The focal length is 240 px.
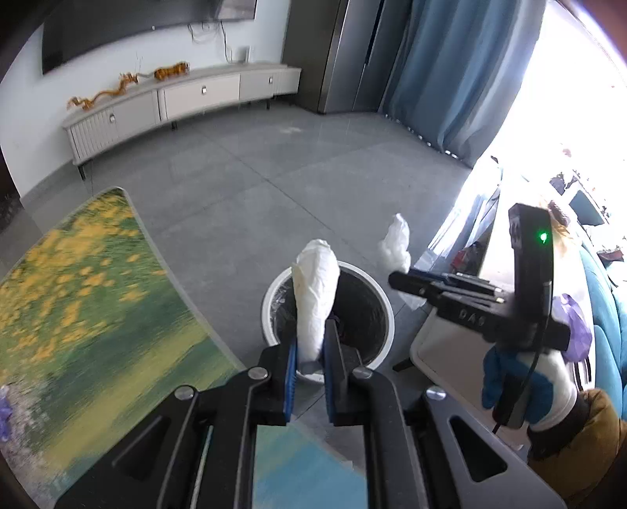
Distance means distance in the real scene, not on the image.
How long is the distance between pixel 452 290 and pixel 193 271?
0.742 metres

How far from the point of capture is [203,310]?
0.655 metres

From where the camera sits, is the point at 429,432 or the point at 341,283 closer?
the point at 429,432

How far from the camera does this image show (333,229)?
945 mm

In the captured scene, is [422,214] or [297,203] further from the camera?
[422,214]

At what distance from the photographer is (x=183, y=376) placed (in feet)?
0.503

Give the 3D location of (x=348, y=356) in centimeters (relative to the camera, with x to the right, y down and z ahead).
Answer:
(1.6, 3.7, 9.1)

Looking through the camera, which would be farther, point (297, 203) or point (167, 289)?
point (297, 203)

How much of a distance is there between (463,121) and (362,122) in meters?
0.947

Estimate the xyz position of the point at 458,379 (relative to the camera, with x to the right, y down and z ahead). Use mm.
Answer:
(342, 268, 433)

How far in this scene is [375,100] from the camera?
2007mm

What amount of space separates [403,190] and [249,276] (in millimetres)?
980

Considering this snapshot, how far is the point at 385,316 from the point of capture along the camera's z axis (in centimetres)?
45.0

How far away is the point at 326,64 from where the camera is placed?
1402 mm

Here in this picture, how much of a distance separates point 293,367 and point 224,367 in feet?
0.331

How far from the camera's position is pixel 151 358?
6.08 inches

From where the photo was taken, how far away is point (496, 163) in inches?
78.09

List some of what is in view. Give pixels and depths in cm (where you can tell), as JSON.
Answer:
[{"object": "crumpled white paper wad", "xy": [316, 297], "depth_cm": 11.7}, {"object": "round white trash bin", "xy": [270, 297], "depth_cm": 43.4}, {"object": "teal sofa", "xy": [604, 352]}, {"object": "pale side table", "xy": [443, 352], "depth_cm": 45.4}, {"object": "long low cabinet", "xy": [183, 102], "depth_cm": 114.5}]
